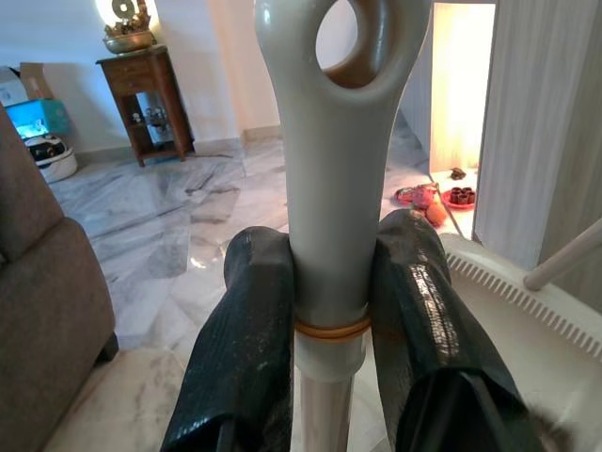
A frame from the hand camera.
<question>Estimate how far from the lens the point at 45,220 is. Tell me briefly.</question>
<answer>About 88.1 centimetres from the camera.</answer>
<question>Less than 4.7 centimetres between the lens and the broom handle located at 330,188? (Y/N)</question>
<answer>N.</answer>
<question>Could you estimate how far the point at 483,224 is from the camera? Tell me briefly.</question>
<answer>Close to 113.6 centimetres.</answer>
<question>How much further away from here is the point at 495,145 than the point at 19,168? Answer in a sentence.</question>
<answer>The point at 495,145 sits 16.6 centimetres further back.</answer>
<question>Depth estimate for the point at 558,137, please. Tell me briefly.</question>
<answer>72.1 centimetres.</answer>
